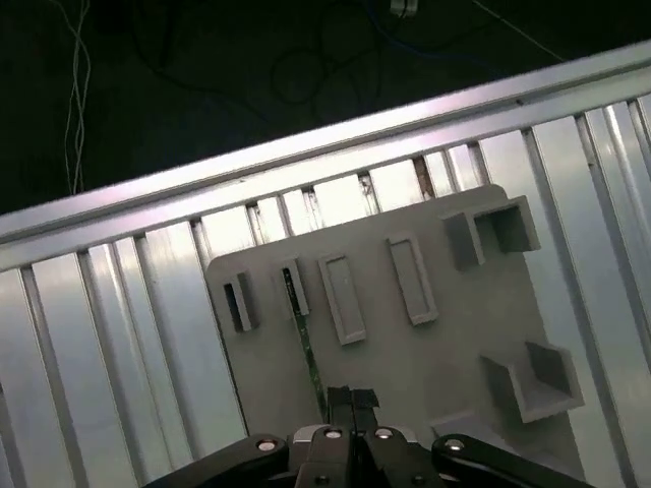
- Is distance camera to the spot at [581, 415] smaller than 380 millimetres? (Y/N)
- Y.
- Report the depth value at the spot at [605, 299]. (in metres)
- 0.276 metres.
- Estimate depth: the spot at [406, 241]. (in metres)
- 0.259 metres.
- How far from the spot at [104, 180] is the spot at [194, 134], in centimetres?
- 27.8 centimetres.
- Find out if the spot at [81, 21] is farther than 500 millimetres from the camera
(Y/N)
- Y.
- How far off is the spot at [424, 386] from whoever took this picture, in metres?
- 0.265 metres.
